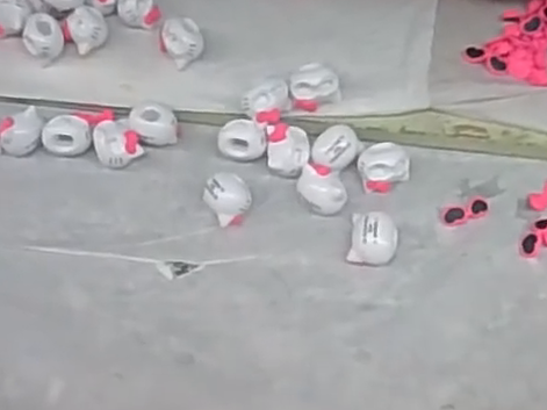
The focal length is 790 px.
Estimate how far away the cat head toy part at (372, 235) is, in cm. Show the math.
Endpoints: (372, 210), (372, 266)
Actual size ~ 2.7 cm
Size in the image = 266 - 210 = 56 px
Depth = focal length * actual size / size in the image = 790 * 2.7 / 56 = 38.1 cm
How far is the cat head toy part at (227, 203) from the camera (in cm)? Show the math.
Endpoints: (227, 172), (227, 227)
Actual size ~ 2.8 cm
Size in the image = 227 - 172 = 55 px
Depth = focal length * actual size / size in the image = 790 * 2.8 / 55 = 40.2 cm
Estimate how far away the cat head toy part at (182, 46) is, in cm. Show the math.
Endpoints: (180, 17), (180, 69)
Actual size ~ 2.9 cm
Size in the image = 69 - 17 = 52 px
Depth = focal length * actual size / size in the image = 790 * 2.9 / 52 = 44.1 cm
